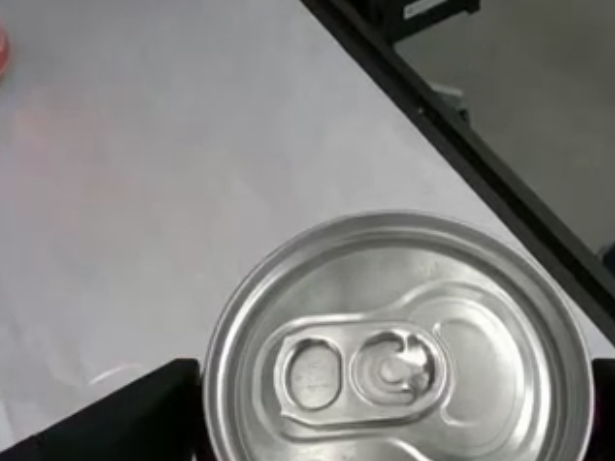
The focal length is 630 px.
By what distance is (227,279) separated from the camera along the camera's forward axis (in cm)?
24.5

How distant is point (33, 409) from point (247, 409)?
6.66 inches

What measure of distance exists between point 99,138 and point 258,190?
85 mm

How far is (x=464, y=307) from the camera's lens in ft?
0.299

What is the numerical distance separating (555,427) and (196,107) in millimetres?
251

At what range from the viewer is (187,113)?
0.986 feet

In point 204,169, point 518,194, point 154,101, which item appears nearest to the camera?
point 518,194

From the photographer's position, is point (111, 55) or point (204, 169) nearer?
point (204, 169)

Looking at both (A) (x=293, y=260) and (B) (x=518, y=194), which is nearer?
(A) (x=293, y=260)

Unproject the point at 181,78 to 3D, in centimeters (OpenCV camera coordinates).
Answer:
(-6.1, -7.4, 31.5)

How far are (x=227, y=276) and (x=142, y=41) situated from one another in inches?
6.10

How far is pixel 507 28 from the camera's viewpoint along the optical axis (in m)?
1.565

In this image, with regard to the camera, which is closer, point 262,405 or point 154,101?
point 262,405

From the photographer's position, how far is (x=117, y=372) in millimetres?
229

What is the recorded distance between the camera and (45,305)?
0.821 ft

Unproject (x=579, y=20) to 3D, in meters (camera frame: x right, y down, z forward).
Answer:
(0.668, -0.516, 1.550)

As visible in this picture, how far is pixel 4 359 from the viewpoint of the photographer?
239 mm

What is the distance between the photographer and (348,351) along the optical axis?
0.089m

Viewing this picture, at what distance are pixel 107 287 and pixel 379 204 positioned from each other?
114 millimetres

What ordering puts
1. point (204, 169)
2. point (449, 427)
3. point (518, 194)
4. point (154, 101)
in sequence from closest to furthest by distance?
point (449, 427), point (518, 194), point (204, 169), point (154, 101)

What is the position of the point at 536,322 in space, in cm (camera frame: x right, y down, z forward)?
(3.3, 1.3, 8.8)

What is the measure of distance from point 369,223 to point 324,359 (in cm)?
2.2

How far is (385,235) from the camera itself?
9.7 cm
